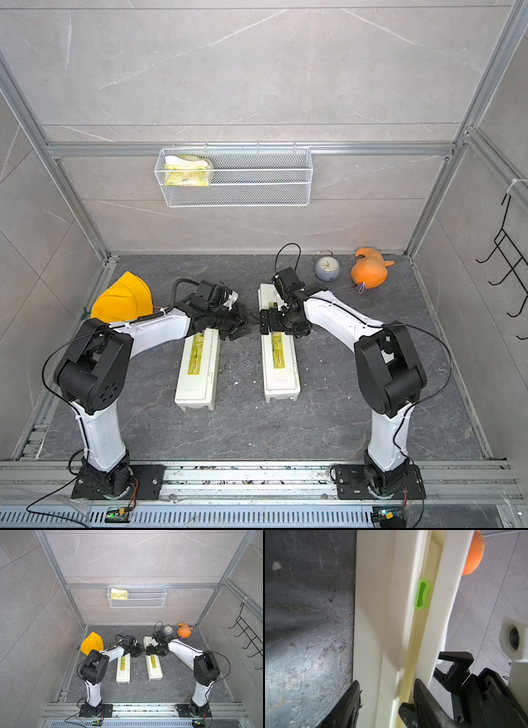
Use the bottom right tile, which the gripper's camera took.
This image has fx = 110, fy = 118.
Q: From where this photo was taken, how far away is the spot at x=508, y=722 (mm)?
A: Approx. 101 mm.
Q: If I drew a straight line from the green slider seen at x=422, y=596 to the spot at x=504, y=700, how long would it be (mm)?
A: Approx. 117 mm.
Q: Which is the more distant of the spot at x=504, y=700 and the spot at x=421, y=589?
A: The spot at x=504, y=700.
